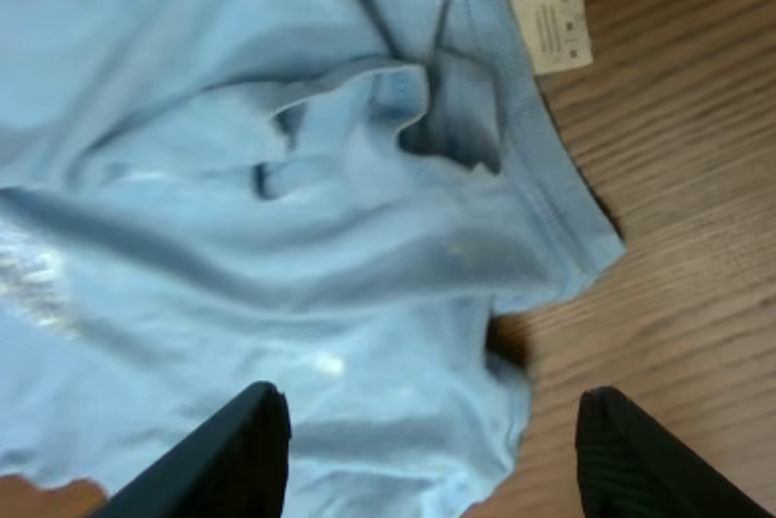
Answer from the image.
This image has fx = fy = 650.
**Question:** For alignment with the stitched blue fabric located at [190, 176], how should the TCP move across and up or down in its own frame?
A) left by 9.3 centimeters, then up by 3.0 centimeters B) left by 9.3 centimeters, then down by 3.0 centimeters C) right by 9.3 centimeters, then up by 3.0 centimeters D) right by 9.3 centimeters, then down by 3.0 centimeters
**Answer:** B

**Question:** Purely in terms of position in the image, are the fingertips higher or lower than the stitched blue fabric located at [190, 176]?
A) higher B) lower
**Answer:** B

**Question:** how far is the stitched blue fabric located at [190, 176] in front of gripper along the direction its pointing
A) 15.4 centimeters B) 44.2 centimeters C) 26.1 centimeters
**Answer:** A

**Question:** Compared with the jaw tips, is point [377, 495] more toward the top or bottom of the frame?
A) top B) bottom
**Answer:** B

